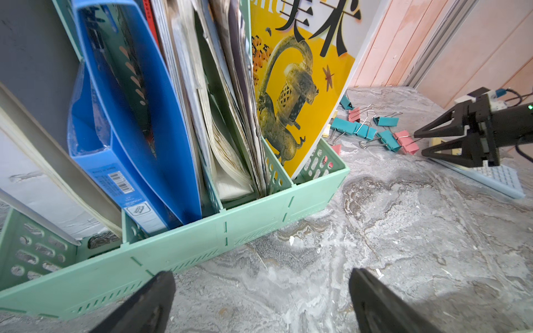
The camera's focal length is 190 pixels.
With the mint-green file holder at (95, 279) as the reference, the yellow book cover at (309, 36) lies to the right in the picture.
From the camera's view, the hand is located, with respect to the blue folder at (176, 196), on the right.
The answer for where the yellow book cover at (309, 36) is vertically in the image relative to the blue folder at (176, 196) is up.
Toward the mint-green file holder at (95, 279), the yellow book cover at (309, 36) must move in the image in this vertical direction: down.
